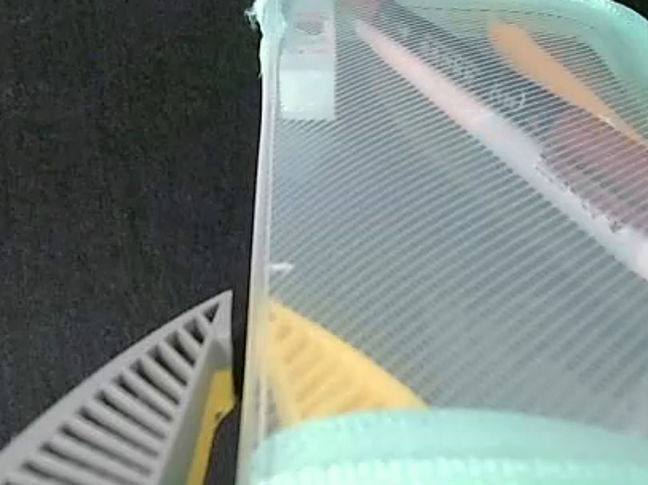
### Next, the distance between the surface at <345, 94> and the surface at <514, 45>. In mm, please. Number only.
54

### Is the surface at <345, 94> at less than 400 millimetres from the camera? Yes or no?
Yes

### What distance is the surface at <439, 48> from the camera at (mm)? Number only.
226

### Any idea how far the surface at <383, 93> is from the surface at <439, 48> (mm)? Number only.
24

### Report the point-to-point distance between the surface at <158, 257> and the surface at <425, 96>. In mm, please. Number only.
106

